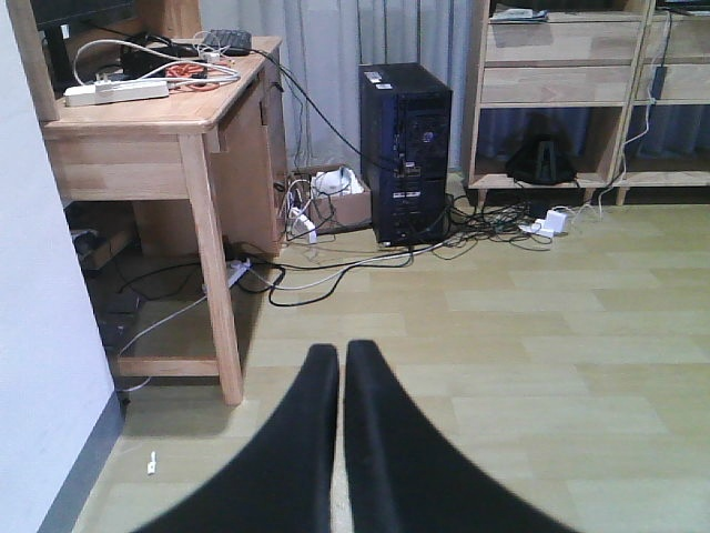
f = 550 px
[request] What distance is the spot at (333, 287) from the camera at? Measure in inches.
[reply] 74.6 inches or so.
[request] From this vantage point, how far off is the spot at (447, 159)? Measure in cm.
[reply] Close to 198.0 centimeters.
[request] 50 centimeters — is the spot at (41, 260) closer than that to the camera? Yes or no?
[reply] no
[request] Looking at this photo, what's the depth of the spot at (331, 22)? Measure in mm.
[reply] Looks like 2377 millimeters.
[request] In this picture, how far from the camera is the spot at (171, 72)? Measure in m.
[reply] It's about 1.308 meters away.
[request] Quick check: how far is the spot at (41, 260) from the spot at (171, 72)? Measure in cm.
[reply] I'd say 54.6 centimeters.
